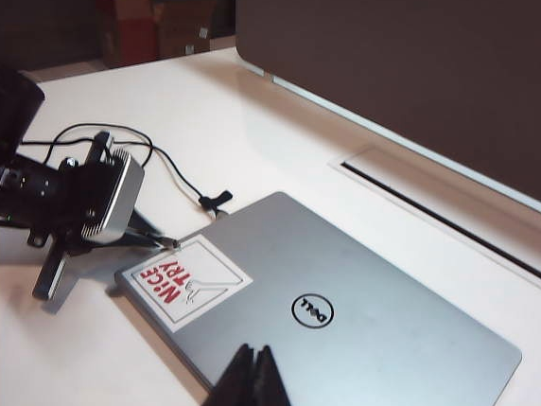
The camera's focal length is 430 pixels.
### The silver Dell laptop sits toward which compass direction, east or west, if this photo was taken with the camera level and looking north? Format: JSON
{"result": "east"}

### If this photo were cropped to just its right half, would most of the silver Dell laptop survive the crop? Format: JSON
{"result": "yes"}

